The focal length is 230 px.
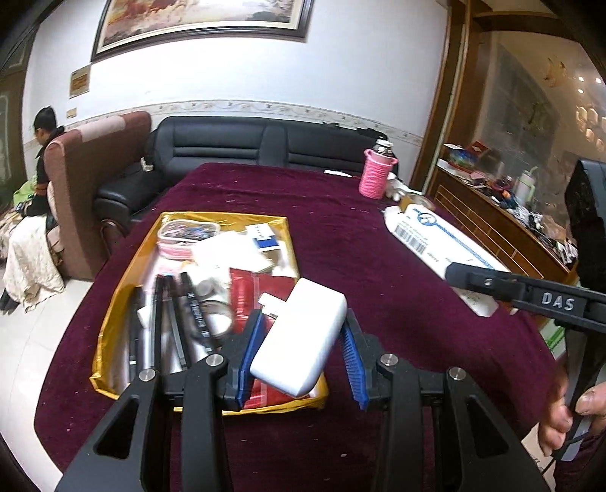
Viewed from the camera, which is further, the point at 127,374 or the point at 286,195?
the point at 286,195

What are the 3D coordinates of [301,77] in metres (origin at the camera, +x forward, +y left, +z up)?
(1.366, 0.002, 1.319)

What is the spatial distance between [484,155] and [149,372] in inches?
69.27

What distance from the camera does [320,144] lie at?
1490 mm

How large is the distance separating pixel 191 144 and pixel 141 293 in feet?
4.749

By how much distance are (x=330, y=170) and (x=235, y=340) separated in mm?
1587

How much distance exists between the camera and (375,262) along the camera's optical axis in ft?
1.376

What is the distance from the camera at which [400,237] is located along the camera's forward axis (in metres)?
0.207

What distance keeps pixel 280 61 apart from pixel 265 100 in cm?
33.9

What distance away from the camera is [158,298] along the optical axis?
0.715ft

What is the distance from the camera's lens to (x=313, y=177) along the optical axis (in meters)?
0.741

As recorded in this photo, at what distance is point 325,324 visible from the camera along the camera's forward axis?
9.2 centimetres

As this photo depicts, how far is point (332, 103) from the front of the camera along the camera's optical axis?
1516 millimetres

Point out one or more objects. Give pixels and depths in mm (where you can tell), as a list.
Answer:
- gold tray (114, 299): 194 mm
- wooden counter (504, 223)
- cream box (436, 242): 174 mm
- red packet (258, 287)
- black sofa (235, 147): 1400 mm
- white charger block (303, 338): 87 mm

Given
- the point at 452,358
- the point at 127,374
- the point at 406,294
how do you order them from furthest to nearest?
the point at 406,294
the point at 452,358
the point at 127,374

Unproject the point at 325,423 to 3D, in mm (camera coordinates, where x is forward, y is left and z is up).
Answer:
(184, -24, -166)

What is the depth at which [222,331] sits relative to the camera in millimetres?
245

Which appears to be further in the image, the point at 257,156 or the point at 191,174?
the point at 257,156
